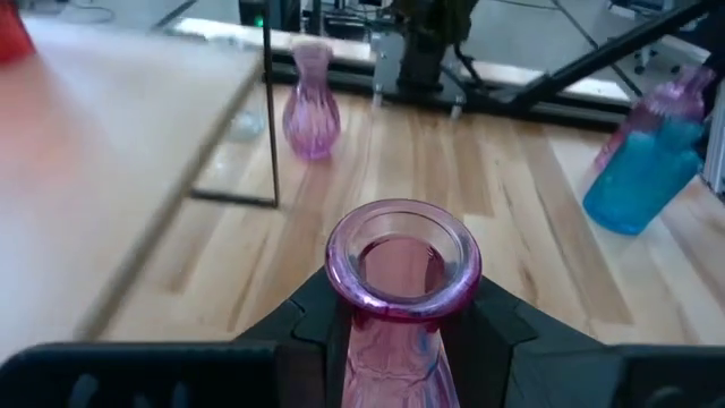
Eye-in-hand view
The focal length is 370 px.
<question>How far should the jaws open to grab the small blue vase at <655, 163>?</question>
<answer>Just about 64 mm.</answer>
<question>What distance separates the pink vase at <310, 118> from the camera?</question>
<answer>That's 369 mm.</answer>
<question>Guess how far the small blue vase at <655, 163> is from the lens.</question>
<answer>That's 332 mm.</answer>
